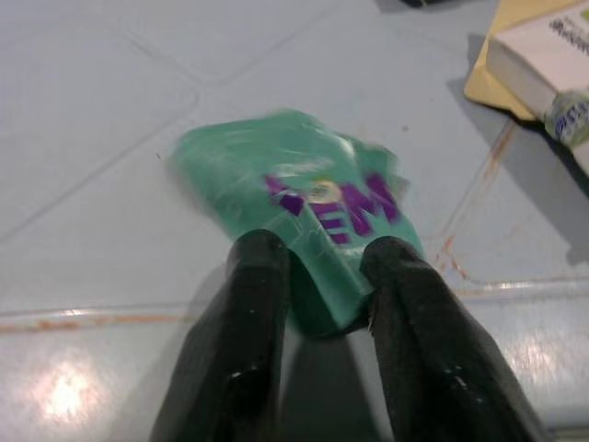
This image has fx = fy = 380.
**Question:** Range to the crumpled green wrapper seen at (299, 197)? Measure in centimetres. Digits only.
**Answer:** 12.0

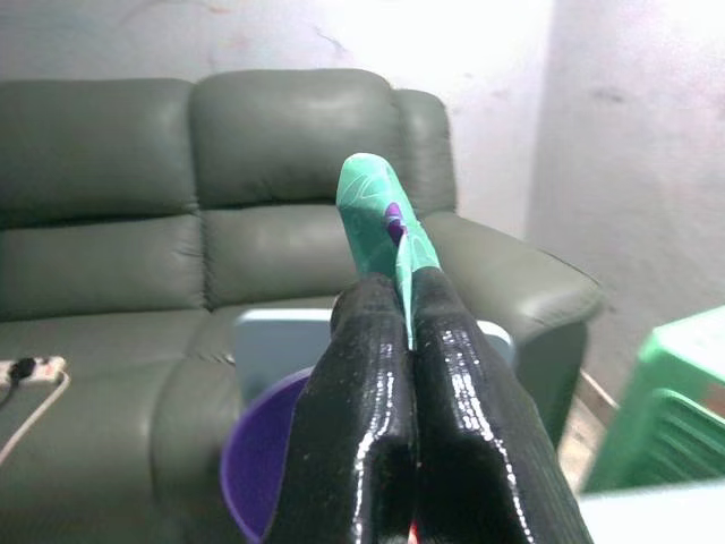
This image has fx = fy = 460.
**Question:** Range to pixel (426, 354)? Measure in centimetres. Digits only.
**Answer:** 6.7

